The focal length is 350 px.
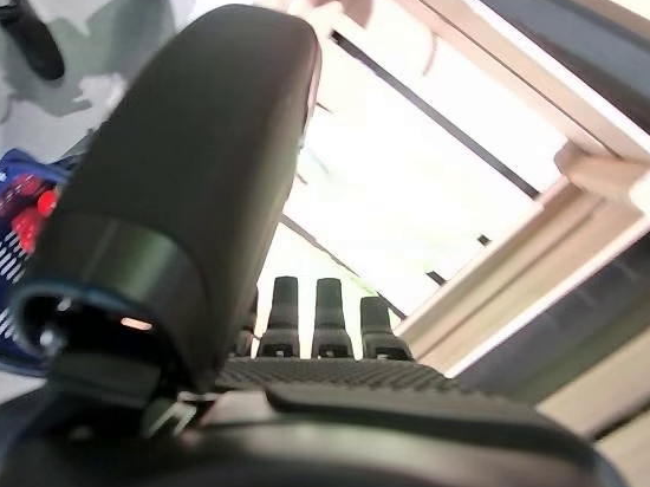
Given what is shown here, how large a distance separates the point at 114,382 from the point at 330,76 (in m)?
0.469

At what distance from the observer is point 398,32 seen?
0.427 m

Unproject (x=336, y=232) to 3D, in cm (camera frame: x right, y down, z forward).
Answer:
(1.5, -1.5, 51.0)

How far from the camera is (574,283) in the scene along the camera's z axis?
0.363 m

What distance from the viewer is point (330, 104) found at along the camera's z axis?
1.538ft

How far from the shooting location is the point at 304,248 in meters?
0.527

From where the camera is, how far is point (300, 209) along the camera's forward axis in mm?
514

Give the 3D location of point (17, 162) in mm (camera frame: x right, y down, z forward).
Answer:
(-439, -116, 488)

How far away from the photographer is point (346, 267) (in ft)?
1.703

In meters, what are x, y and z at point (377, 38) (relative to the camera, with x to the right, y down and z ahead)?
(0.060, -0.237, 0.434)

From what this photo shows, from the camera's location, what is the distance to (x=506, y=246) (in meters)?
0.462

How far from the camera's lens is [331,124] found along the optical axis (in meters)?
0.475

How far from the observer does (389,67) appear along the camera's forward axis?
1.448 ft
